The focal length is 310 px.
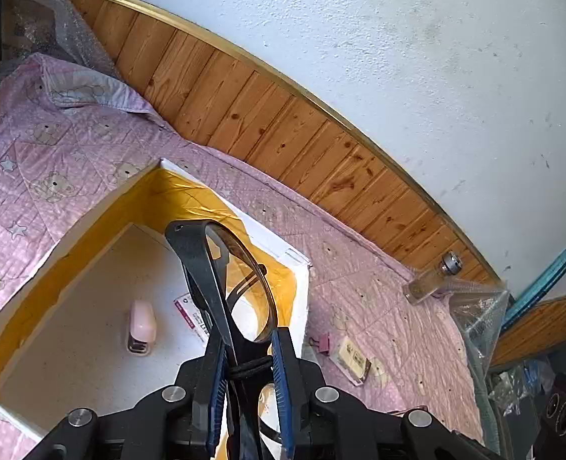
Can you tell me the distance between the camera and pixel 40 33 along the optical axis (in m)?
0.376

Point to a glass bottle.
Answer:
(432, 277)

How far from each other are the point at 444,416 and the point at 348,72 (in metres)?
0.802

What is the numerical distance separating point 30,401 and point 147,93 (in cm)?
60.9

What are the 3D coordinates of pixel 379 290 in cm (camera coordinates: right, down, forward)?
(24.5, 14.7, 73.6)

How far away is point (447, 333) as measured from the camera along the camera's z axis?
2.867 ft

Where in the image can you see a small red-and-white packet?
(189, 313)

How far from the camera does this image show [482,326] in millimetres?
1012

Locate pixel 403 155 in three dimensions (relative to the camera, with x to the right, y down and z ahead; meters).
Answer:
(0.293, -0.182, 0.691)

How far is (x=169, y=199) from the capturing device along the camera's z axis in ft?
1.195

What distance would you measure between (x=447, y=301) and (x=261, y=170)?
0.781 m

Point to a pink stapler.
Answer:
(142, 324)

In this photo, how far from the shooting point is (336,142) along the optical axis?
0.666 m

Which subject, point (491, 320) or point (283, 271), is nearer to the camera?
point (283, 271)

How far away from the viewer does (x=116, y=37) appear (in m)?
0.483

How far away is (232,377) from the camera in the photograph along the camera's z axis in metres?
0.103

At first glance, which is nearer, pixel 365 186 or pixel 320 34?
pixel 320 34

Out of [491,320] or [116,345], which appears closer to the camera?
[116,345]

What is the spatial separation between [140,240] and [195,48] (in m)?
0.407

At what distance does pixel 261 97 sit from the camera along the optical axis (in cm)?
60.0
